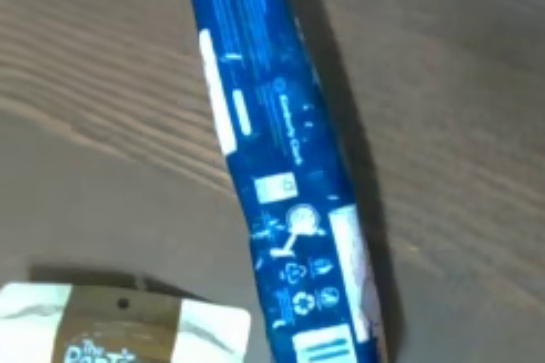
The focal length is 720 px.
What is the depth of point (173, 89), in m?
0.488
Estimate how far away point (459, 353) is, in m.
0.443
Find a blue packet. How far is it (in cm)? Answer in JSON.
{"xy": [315, 282], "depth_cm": 38.8}
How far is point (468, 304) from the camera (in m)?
0.447
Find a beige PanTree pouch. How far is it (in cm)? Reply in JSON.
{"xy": [118, 357], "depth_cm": 42.5}
